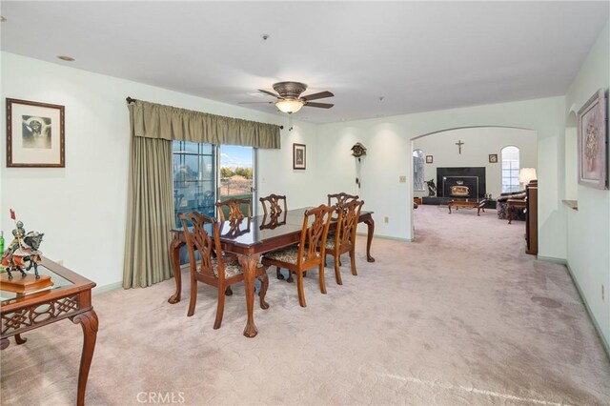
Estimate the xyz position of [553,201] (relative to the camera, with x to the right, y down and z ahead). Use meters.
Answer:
(3.50, -0.02, 4.58)

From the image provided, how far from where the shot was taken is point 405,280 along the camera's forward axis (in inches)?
152

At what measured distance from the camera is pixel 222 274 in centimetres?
265

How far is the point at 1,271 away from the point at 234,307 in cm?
180

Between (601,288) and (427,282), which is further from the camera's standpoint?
(427,282)

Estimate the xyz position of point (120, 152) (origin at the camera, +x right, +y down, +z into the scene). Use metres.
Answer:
(-2.09, -0.58, 3.67)

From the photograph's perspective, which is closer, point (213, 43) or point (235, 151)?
point (213, 43)

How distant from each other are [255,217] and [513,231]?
5.81 meters

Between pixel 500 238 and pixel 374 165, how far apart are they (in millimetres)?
2761

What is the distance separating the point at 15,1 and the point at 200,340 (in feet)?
8.49

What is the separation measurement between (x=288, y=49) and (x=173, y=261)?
2259mm

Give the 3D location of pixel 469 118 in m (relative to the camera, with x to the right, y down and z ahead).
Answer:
(2.64, -1.35, 5.21)

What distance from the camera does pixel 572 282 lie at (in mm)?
3697

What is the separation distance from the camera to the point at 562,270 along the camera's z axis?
13.7 feet

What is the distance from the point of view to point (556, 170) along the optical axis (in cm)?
452

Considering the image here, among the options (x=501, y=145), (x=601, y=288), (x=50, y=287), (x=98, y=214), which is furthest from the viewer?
(x=501, y=145)

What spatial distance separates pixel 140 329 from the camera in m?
2.68

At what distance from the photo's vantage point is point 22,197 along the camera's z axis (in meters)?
2.98

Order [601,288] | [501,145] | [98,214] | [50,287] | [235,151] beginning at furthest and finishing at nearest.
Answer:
1. [501,145]
2. [235,151]
3. [98,214]
4. [601,288]
5. [50,287]

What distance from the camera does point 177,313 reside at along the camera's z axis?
9.78 ft

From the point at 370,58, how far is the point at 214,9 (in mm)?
1514

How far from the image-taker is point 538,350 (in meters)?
2.32
